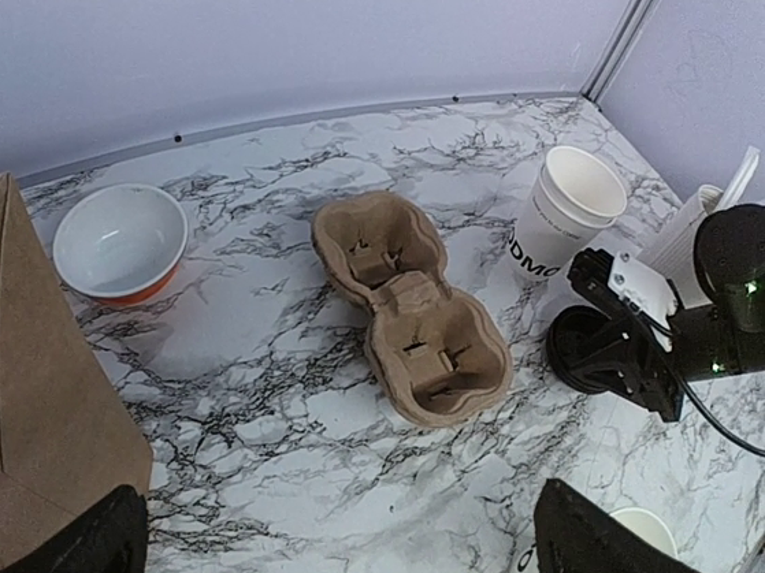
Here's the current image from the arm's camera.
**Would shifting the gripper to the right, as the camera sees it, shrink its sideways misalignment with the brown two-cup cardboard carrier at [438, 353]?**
Yes.

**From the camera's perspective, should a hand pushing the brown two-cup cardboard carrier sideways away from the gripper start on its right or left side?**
Left.

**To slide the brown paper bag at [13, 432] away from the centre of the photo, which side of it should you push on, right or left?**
Right.

